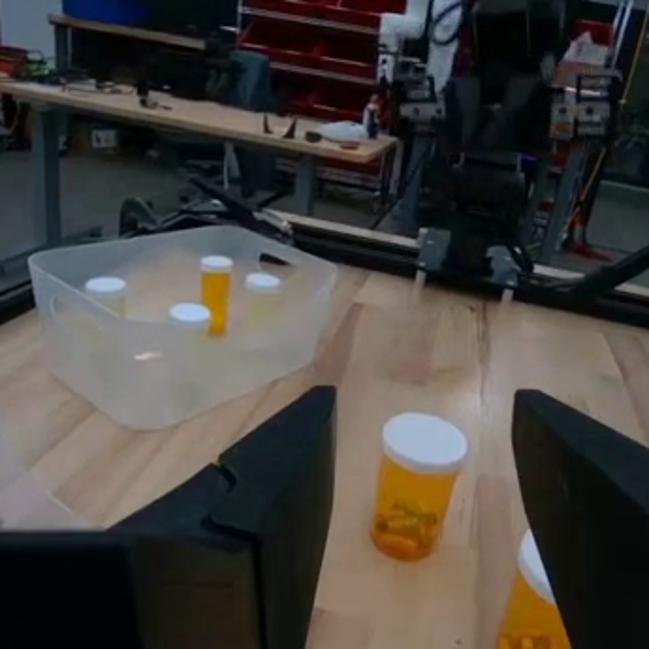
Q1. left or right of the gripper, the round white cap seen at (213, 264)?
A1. left

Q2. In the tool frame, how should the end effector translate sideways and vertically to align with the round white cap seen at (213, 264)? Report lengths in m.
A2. left 0.153 / down 0.080

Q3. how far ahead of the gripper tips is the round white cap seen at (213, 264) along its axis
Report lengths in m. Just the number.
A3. 0.408

